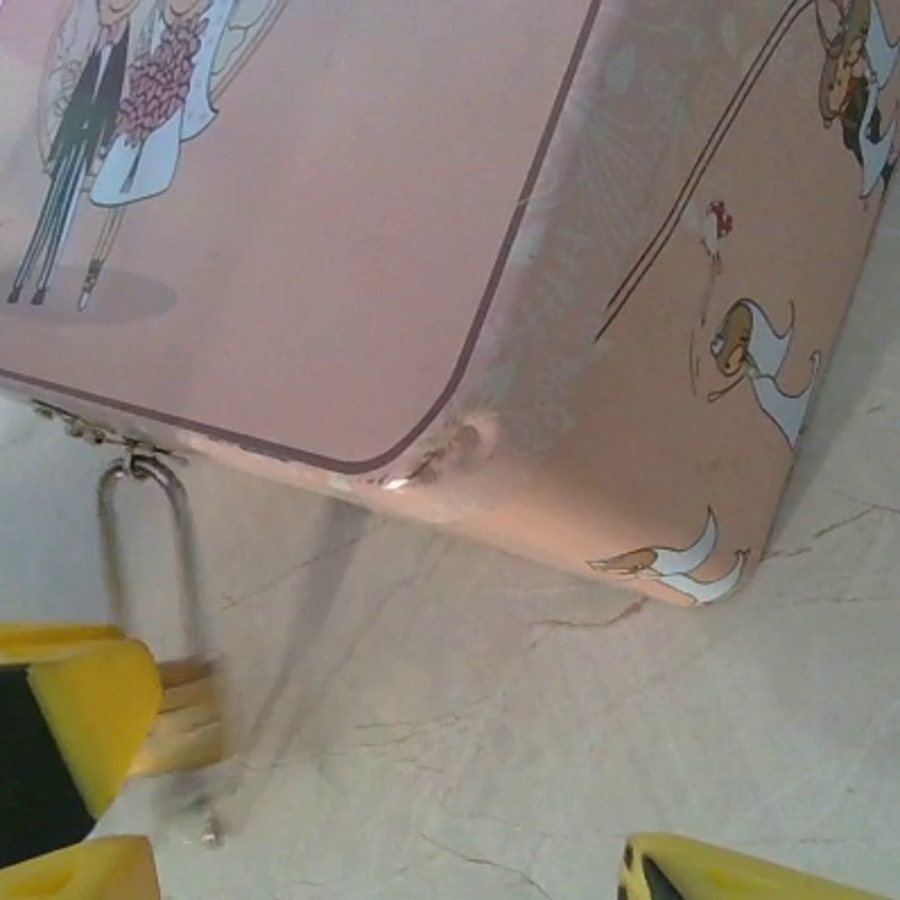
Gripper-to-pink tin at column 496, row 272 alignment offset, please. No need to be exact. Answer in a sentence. In its own frame, the gripper should go toward the pink tin by 1 centimeter right and 6 centimeters up.
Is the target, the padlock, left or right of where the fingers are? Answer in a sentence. Relative to the gripper, the padlock is on the left.
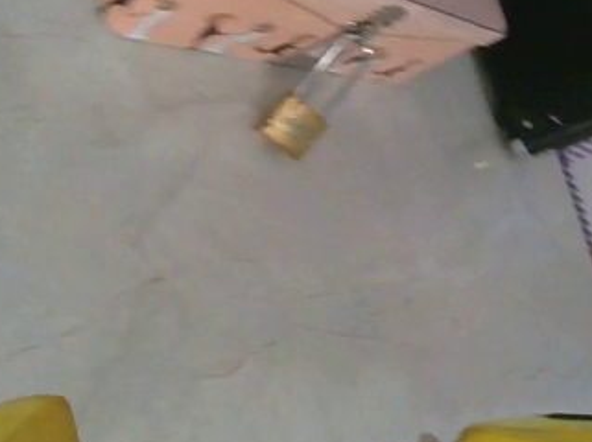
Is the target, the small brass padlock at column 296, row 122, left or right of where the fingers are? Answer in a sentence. Relative to the gripper, the small brass padlock at column 296, row 122 is on the left.
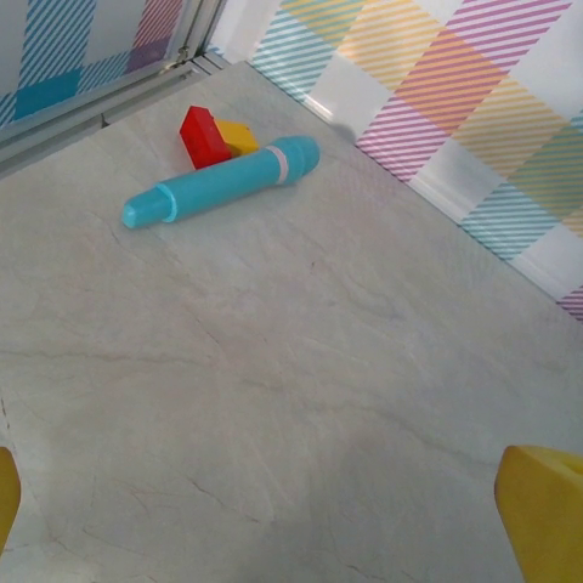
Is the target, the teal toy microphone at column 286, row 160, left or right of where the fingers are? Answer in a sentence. Relative to the gripper, the teal toy microphone is on the right.
